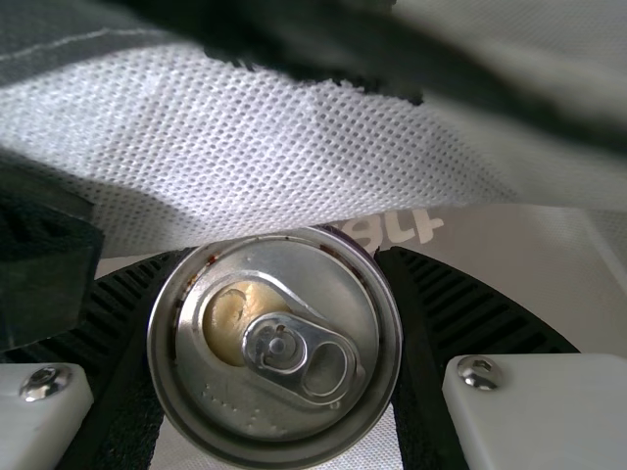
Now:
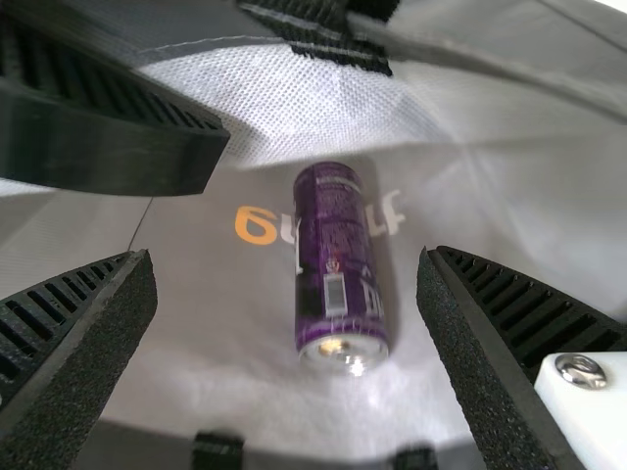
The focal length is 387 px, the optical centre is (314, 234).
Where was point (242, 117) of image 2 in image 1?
[146, 189]
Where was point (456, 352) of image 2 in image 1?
on the gripper
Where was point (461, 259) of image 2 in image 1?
on the gripper
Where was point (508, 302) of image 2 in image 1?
on the gripper
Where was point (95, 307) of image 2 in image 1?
on the gripper
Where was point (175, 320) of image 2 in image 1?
hidden
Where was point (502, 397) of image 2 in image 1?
on the gripper
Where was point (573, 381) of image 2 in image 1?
on the gripper
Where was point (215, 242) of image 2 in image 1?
hidden
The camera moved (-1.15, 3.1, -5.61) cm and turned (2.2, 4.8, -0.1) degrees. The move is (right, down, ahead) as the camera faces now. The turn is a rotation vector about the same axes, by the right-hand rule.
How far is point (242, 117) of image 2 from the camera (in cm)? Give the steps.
Same point in image 1: (146, 189)
Lens distortion: small
Corrected for the turn = (146, 189) rotated by (-2.2, -4.8, 0.1) degrees = (107, 202)
Parallax in x = 107 - 242 = -135 px
Pixels from centre = 107 - 314 = -207 px
Depth = (focal length * move right - pixels from centre * move ahead) / parallax = (387 * (-1.15) - (-207) * (-5.61)) / (-135) = (-445.05 - 1161.27) / (-135) = -1606.32 / (-135) = 11.9 cm
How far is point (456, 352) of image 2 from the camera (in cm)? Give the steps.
Same point in image 1: it moves with the camera, so can't triangulate
Depth ~ 8.8 cm
